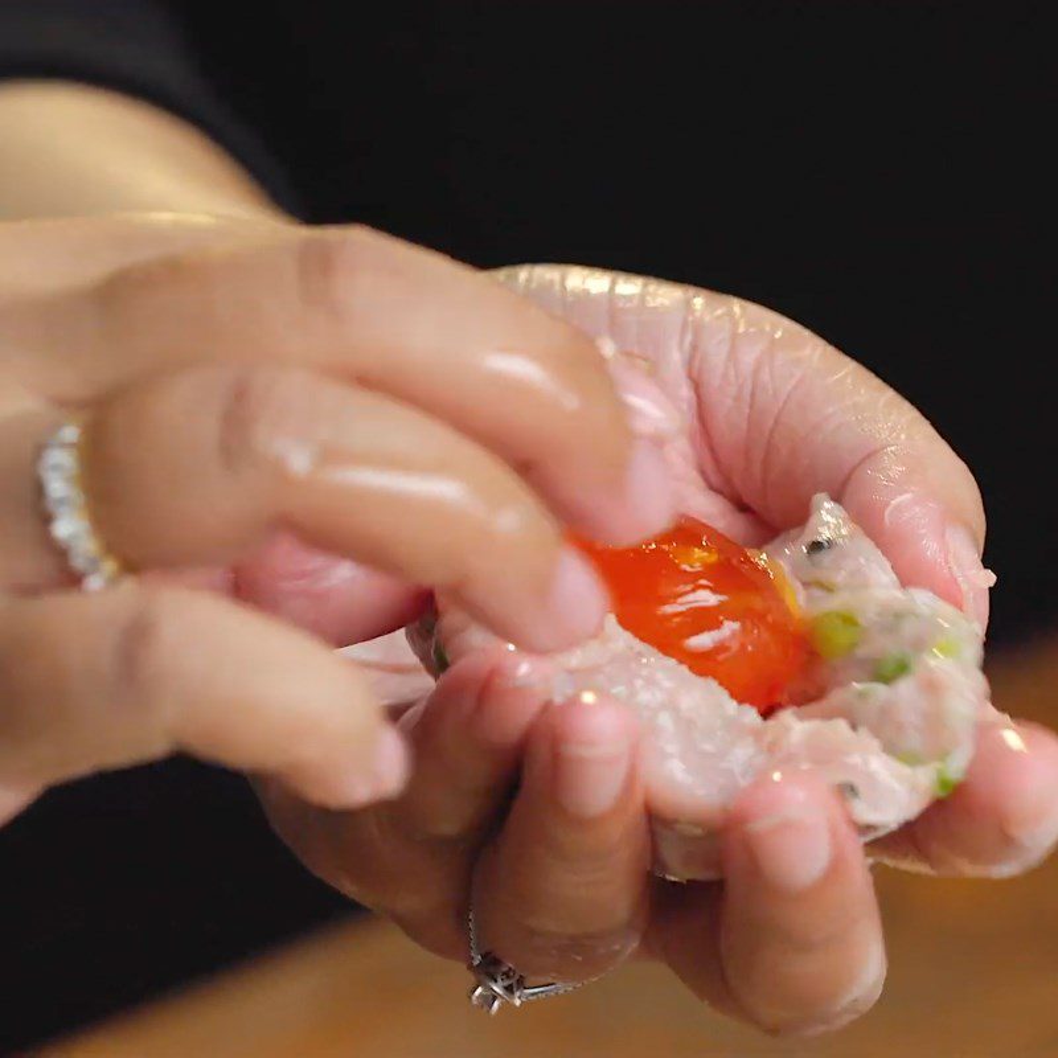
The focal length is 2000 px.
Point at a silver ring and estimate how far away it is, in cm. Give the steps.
Pixel: (73, 511)
Opposite edges: (52, 434), (95, 590)
Apparent size = sqrt((95 - 52)**2 + (590 - 434)**2) = 162 px
Actual size ~ 1.9 cm
Depth = focal length * actual size / apparent size = 2000 * 1.9 / 162 = 23.5 cm
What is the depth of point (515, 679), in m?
0.296
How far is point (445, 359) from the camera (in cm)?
24.2
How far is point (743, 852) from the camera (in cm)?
28.4
